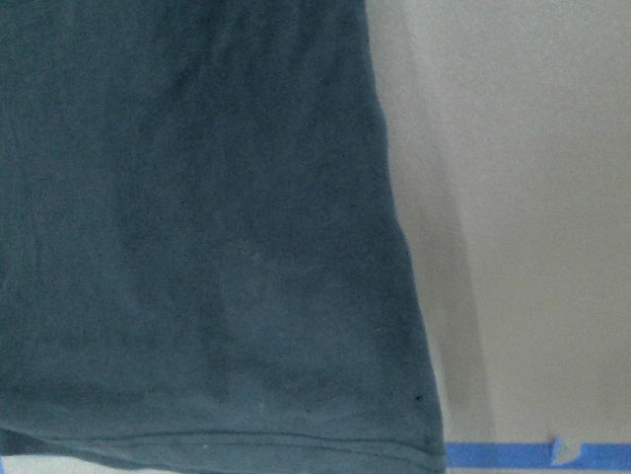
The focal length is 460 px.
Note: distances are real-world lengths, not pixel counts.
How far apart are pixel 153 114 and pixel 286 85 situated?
58mm

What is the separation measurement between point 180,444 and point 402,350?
10.5 cm

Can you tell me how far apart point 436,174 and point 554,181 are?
0.127 feet

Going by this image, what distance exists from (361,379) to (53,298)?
0.471 feet

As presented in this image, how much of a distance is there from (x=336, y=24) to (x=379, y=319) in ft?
0.35

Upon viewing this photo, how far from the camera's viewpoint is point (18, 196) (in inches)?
8.15

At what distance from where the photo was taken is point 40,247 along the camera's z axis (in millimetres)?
206

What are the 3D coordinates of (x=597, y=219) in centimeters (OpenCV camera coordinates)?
(9.4, -0.5, 15.2)

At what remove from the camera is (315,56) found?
0.17 meters

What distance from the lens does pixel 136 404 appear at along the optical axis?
195 millimetres

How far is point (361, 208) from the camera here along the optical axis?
16.6cm

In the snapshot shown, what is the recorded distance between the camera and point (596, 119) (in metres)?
0.15

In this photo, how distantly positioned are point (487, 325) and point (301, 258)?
0.07 m

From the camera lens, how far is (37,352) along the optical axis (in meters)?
0.21

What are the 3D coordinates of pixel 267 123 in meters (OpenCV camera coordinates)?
(-0.019, -0.042, 0.173)

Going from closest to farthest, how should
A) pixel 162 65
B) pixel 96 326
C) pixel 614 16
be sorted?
pixel 614 16 < pixel 162 65 < pixel 96 326

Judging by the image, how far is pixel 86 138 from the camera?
194mm

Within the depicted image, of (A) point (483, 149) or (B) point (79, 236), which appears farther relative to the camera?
(B) point (79, 236)

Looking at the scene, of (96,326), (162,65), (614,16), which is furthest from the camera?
(96,326)

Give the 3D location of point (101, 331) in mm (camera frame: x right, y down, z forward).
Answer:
(-96, 42, 202)

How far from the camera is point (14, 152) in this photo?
0.671ft

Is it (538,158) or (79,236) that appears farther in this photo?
(79,236)
